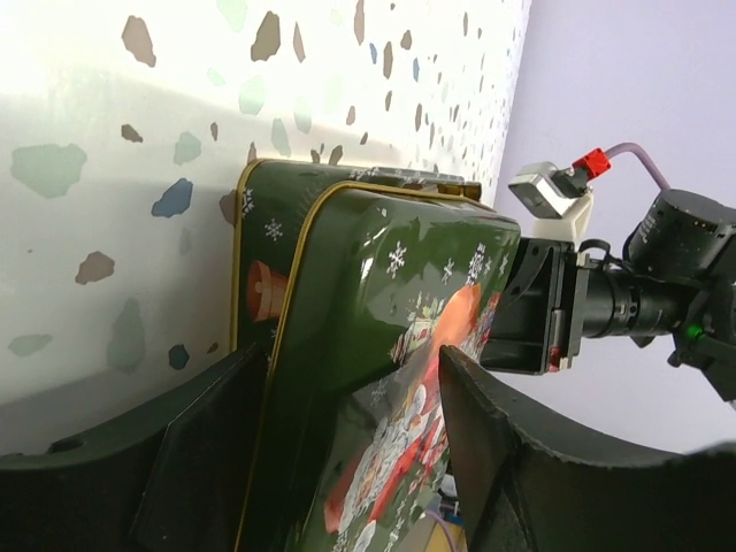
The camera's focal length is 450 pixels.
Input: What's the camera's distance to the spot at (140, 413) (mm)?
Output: Looks like 88 millimetres.
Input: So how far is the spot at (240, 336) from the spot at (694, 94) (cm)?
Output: ~80.4 centimetres
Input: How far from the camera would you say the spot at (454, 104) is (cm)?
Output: 39.2 centimetres, roughly.
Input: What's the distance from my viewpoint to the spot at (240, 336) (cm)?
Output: Estimated at 16.0 centimetres.
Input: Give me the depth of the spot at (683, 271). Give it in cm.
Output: Somewhere near 33.0 centimetres.
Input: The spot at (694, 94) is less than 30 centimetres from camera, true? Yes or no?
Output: no
